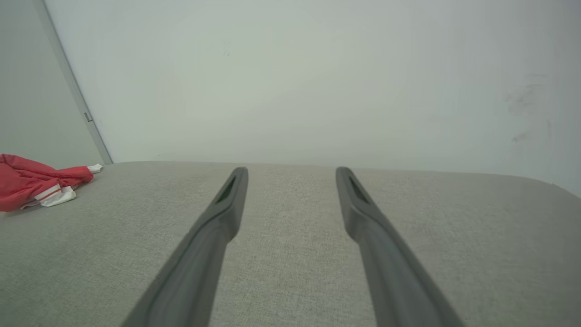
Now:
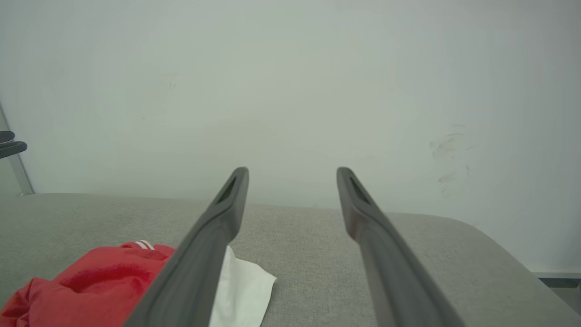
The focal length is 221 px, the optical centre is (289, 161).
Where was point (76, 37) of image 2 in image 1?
[137, 18]
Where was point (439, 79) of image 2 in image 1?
[518, 18]
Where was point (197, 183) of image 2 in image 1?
[254, 150]
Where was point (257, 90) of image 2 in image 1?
[309, 50]
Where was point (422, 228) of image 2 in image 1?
[498, 183]
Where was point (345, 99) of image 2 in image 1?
[405, 50]
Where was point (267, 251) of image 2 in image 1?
[336, 202]
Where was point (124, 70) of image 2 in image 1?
[181, 45]
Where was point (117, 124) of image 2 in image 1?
[179, 98]
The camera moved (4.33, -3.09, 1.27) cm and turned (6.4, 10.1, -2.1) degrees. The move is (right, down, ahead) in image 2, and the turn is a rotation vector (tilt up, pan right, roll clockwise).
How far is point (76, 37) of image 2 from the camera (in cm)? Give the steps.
Same point in image 1: (137, 18)
Lens distortion: too large to triangulate
Depth ≈ 58.8 cm
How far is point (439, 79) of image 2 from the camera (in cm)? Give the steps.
Same point in image 1: (518, 18)
Lens distortion: too large to triangulate
Depth ≈ 53.5 cm
